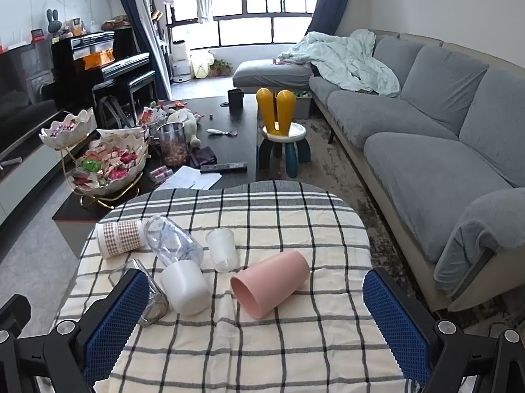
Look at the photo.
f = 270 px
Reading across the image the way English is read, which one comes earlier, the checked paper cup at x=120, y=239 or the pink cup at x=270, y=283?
the checked paper cup
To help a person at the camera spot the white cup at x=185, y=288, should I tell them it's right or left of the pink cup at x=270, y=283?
left
